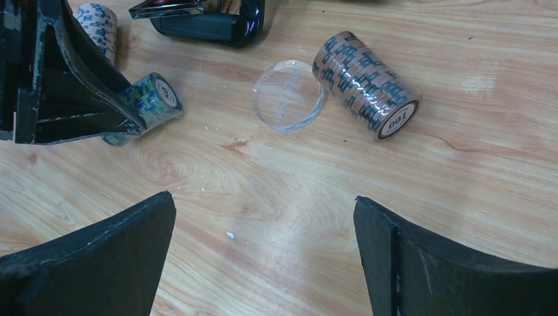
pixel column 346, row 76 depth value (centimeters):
20.5
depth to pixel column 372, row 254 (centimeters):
11.8
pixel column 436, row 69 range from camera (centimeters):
22.3
